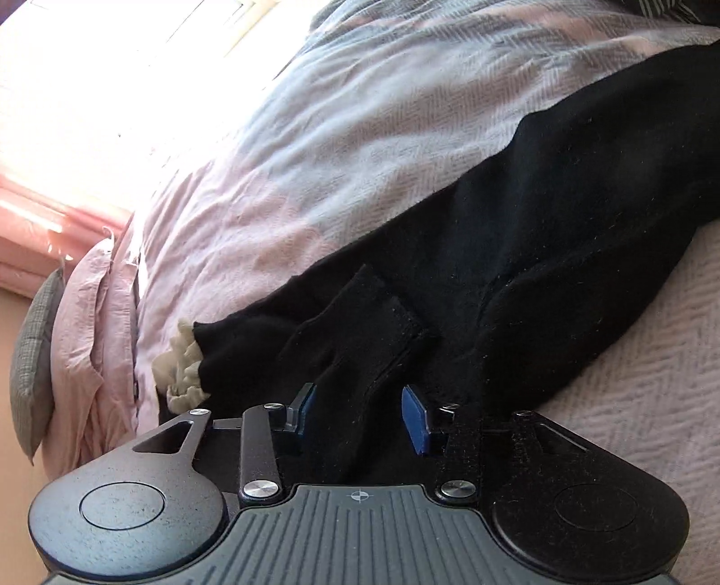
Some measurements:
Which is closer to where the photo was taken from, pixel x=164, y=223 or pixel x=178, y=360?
Pixel x=178, y=360

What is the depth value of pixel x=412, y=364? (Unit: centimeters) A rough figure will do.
15 centimeters

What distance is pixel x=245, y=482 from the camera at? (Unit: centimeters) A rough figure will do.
6 centimeters

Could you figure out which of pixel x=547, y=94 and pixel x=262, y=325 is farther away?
Pixel x=262, y=325

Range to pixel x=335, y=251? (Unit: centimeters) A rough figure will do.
23 centimeters

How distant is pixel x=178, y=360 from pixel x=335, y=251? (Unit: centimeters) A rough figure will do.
19 centimeters

